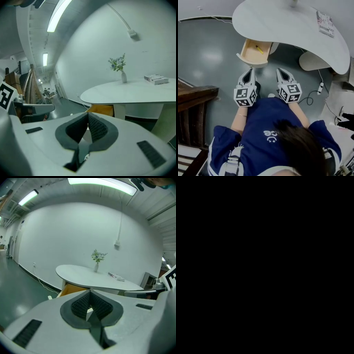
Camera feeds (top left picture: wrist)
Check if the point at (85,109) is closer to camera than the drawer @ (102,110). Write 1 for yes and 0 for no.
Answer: 0
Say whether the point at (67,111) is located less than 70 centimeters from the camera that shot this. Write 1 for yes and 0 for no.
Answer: 0
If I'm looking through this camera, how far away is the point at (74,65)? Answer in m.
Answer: 1.361 meters
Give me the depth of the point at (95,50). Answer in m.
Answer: 0.796 meters
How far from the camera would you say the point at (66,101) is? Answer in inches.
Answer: 107.5 inches
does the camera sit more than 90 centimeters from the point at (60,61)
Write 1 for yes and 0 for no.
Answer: 1
